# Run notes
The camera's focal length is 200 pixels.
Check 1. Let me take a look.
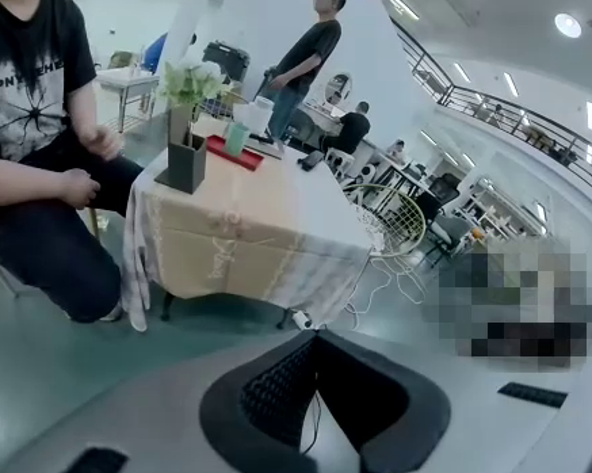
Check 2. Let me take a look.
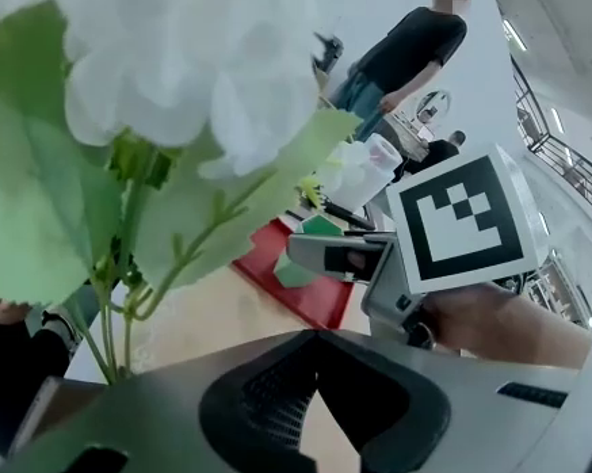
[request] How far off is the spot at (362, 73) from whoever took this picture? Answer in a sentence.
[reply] Relative to the camera, the spot at (362, 73) sits at a depth of 0.96m.
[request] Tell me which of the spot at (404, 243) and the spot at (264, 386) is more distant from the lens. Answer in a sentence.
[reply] Comparing the spot at (404, 243) with the spot at (264, 386), the object at greater depth is the spot at (404, 243).
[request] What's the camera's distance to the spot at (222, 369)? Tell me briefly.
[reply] The camera is separated from the spot at (222, 369) by 0.06m.
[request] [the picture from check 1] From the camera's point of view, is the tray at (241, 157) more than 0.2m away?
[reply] yes
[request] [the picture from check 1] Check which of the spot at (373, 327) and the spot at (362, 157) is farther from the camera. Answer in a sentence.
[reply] Between the spot at (373, 327) and the spot at (362, 157), the object deeper in the scene is the spot at (362, 157).
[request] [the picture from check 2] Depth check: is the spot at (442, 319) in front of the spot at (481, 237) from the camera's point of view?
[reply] no
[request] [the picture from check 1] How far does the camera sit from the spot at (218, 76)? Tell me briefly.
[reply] The depth at the spot at (218, 76) is 0.37m.
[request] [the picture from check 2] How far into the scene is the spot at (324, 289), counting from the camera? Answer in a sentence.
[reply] The spot at (324, 289) has a depth from the camera of 0.30m.
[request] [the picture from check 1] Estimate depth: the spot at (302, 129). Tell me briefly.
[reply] The spot at (302, 129) is at a depth of 2.57m.
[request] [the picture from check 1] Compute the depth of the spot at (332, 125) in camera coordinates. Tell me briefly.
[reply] From the lens, the spot at (332, 125) is about 3.02m away.
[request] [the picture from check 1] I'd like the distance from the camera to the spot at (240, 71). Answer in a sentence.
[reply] Seen from the camera, the spot at (240, 71) lies at a depth of 2.06m.
